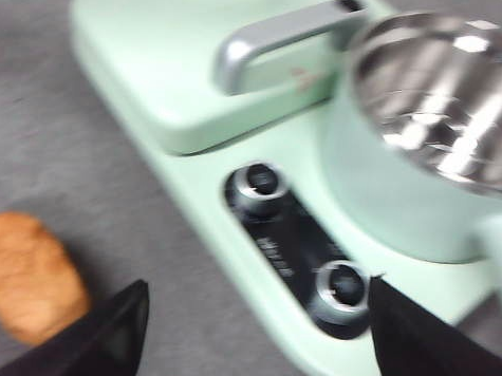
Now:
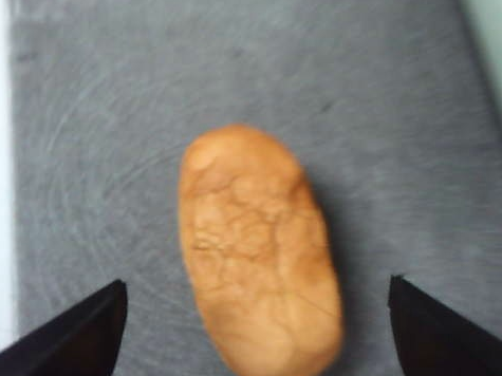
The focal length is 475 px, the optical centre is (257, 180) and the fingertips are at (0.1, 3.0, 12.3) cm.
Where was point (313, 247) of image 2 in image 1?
[53, 257]
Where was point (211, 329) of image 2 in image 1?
[5, 320]
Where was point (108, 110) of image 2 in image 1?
out of view
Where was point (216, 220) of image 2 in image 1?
out of view
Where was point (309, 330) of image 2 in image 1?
[61, 296]
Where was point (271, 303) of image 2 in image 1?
[35, 291]
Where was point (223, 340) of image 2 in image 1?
[13, 321]
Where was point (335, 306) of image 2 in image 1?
[75, 280]
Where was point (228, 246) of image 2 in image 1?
[4, 273]
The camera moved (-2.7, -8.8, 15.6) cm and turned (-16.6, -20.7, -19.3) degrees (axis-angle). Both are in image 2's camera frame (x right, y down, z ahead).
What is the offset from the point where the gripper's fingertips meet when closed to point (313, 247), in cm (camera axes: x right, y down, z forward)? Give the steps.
Same point in image 1: (53, 257)
Lens distortion: small
Corrected for the turn = (53, 257) rotated by (16.6, 20.7, 19.3) degrees = (243, 80)
Shift in y = 80 - 247 = -167 px
Pixels from centre = 80 - 180 = -100 px
Depth = (focal length * move down - pixels from centre * move ahead) / shift = (475 * (-8.8) - (-100) * 15.6) / (-167) = (-4180 - (-1560)) / (-167) = -2620 / (-167) = 15.7 cm
Right of the camera = (x - centre x) * depth / focal length = (313 - 257) * 15.7 / 475 = 1.9 cm
Down from the camera = (y - centre y) * depth / focal length = (247 - 180) * 15.7 / 475 = 2.2 cm
From the fingertips = (right, down, depth) - fingertips = (1.9, 2.2, 15.7) - (0.1, 3.0, 12.3) = (1.8, -0.8, 3.4) cm
Would the fingertips close on that exact spot? no
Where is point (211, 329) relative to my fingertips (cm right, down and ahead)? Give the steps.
Same point in image 1: (5, 320)
Lens distortion: small
Corrected for the turn = (5, 320) rotated by (16.6, 20.7, 19.3) degrees = (192, 120)
Shift in y = 120 - 329 = -209 px
Pixels from centre = 120 - 180 = -60 px
Depth = (focal length * move down - pixels from centre * move ahead) / shift = (475 * (-8.8) - (-60) * 15.6) / (-209) = (-4180 - (-936)) / (-209) = -3244 / (-209) = 15.5 cm
Right of the camera = (x - centre x) * depth / focal length = (211 - 257) * 15.5 / 475 = -1.5 cm
Down from the camera = (y - centre y) * depth / focal length = (329 - 180) * 15.5 / 475 = 4.9 cm
From the fingertips = (right, down, depth) - fingertips = (-1.5, 4.9, 15.5) - (0.1, 3.0, 12.3) = (-1.6, 1.9, 3.2) cm
Would the fingertips close on that exact spot? no
